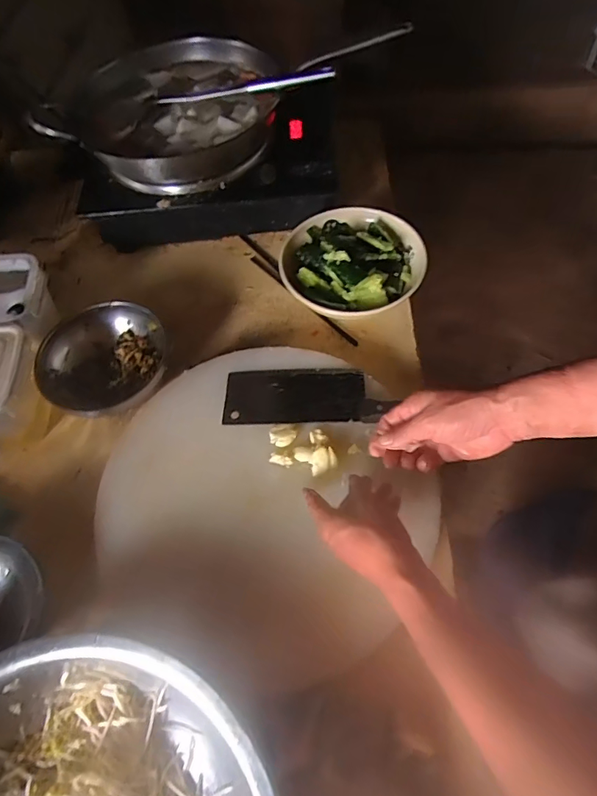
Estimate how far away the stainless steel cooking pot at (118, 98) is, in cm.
75.6
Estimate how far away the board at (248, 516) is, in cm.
52.1
